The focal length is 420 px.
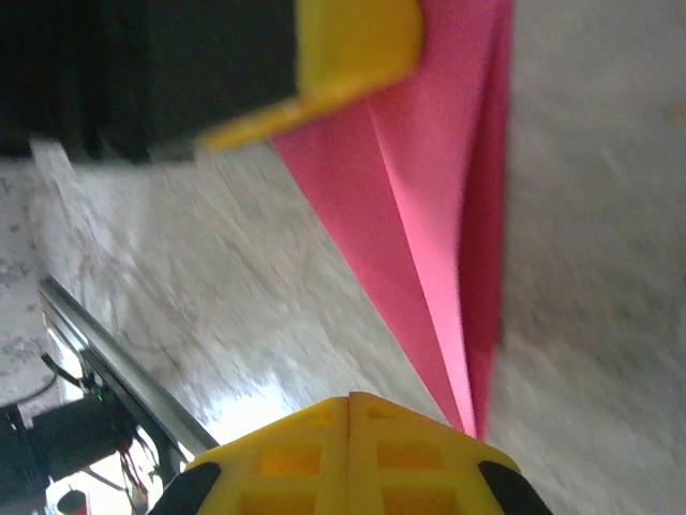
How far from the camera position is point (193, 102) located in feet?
0.281

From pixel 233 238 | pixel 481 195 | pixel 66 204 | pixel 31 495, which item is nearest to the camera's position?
pixel 481 195

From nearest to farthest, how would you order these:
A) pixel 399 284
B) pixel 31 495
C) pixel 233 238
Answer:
pixel 399 284
pixel 233 238
pixel 31 495

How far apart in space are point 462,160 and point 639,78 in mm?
39

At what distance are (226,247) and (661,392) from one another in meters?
0.170

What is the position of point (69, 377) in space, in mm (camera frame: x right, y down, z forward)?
(-300, 130, 452)

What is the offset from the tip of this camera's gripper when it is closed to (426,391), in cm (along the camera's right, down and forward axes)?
(2.5, 0.7, 3.9)

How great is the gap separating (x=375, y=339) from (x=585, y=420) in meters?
0.065

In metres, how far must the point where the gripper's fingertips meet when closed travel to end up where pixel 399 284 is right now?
0.047

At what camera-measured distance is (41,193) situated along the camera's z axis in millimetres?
459

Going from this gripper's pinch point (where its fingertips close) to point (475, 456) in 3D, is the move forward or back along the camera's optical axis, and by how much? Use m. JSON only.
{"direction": "back", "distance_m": 0.029}

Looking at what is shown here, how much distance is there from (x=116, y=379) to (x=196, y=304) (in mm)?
216

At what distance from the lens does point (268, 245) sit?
0.578 ft

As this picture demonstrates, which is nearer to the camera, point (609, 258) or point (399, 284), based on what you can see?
point (609, 258)

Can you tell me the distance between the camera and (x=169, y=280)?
0.257 meters

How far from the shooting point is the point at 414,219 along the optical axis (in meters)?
0.120

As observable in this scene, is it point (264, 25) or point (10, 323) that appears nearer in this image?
point (264, 25)

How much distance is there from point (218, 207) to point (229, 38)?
0.401 ft

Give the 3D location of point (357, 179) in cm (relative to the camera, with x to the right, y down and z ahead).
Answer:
(0.4, -2.5, 13.3)

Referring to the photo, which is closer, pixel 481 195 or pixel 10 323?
pixel 481 195

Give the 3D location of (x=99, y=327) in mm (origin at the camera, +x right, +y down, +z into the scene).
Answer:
(-237, 67, 400)

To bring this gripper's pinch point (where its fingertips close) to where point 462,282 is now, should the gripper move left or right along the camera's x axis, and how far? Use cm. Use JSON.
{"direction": "right", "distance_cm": 3.1}

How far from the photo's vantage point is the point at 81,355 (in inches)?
17.67

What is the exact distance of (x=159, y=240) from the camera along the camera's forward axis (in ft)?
0.838

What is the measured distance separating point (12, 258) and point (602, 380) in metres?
0.685

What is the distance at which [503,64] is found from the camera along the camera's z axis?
0.096 meters

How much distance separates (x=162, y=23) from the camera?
0.082m
